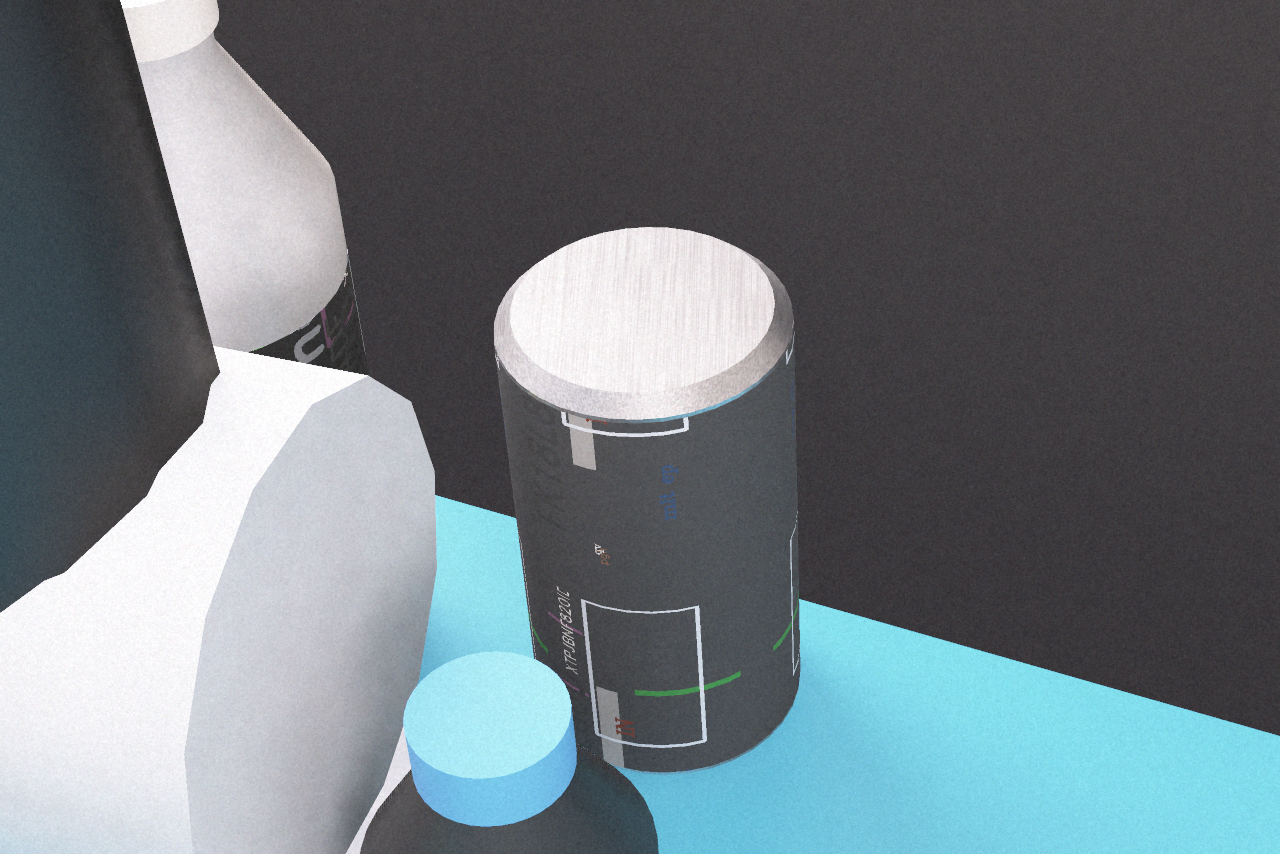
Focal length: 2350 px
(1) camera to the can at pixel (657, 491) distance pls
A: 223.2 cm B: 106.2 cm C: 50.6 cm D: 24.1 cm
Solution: C: 50.6 cm
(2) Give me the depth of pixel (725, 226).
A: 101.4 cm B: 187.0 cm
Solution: A: 101.4 cm
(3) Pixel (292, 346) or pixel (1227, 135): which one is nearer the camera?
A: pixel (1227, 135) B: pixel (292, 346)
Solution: B: pixel (292, 346)
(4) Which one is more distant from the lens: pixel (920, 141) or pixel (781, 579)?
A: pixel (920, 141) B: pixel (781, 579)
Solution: A: pixel (920, 141)
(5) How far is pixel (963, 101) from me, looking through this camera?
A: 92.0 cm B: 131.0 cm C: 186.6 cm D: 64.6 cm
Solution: A: 92.0 cm
